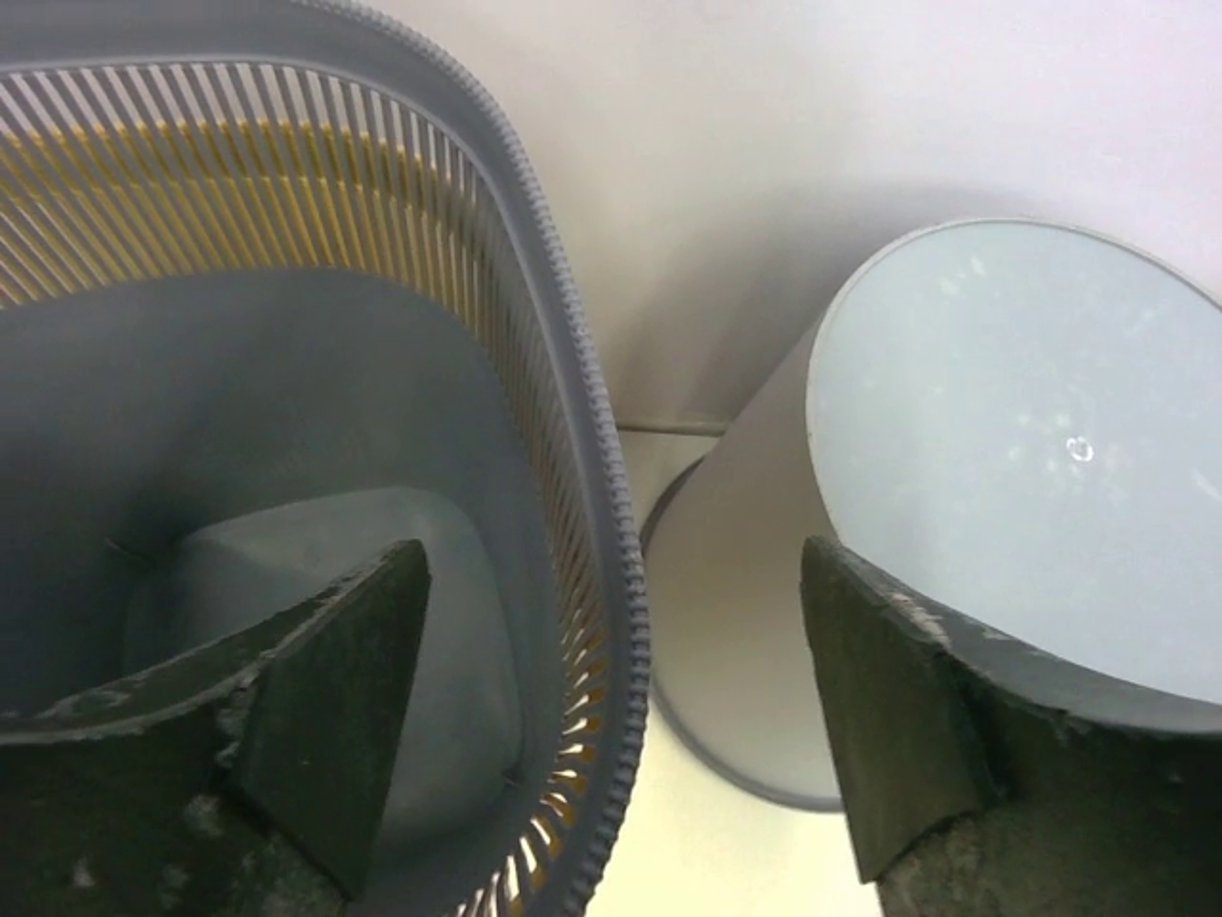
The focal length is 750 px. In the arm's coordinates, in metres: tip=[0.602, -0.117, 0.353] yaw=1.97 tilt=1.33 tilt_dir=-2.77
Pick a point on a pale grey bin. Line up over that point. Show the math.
Pale grey bin: pixel (1012, 421)
Spot straight below the gripper: (611, 553)
Offset right in the image ≈ 0.140 m
Offset up in the image ≈ 0.069 m
Image right, in the arm's axes = (cos(yaw), sin(yaw)) = (cos(1.97), sin(1.97)) = (-0.389, 0.921)
Image up, in the arm's axes = (-sin(yaw), cos(yaw)) = (-0.921, -0.389)
Move = offset right * image right + offset up * image up = 0.140 * (-0.389, 0.921) + 0.069 * (-0.921, -0.389) = (-0.118, 0.102) m
New position = tip + move = (0.602, -0.117) + (-0.118, 0.102) = (0.484, -0.015) m
Length of the move = sqrt((-0.118)^2 + 0.102^2) = 0.156 m
Already lined up (within 0.02 m)? 0.156 >= 0.02, so no
